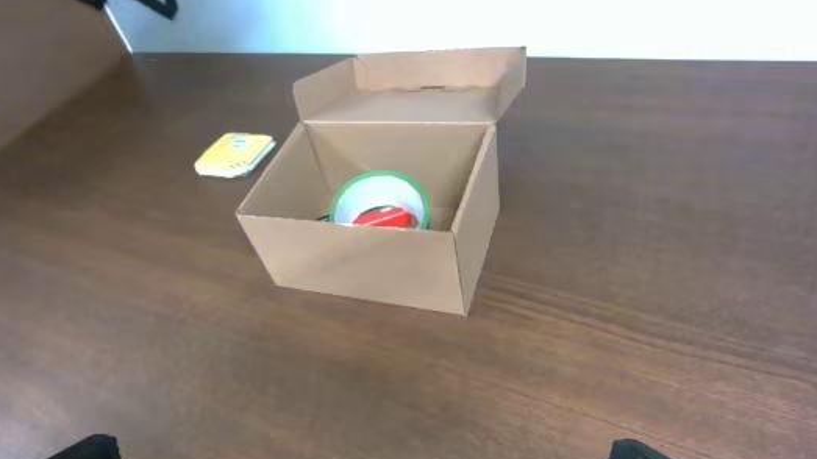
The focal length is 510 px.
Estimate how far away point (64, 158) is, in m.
0.805
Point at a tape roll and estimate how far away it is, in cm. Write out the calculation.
Location: (375, 189)
Endpoints: (334, 195), (429, 201)
Apparent size = sqrt((429 - 334)**2 + (201 - 195)**2) = 95 px
Real size ~ 8.8 cm
Depth = focal length * real size / apparent size = 510 * 8.8 / 95 = 47.2 cm
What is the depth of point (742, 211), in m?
0.433
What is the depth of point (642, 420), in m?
0.340
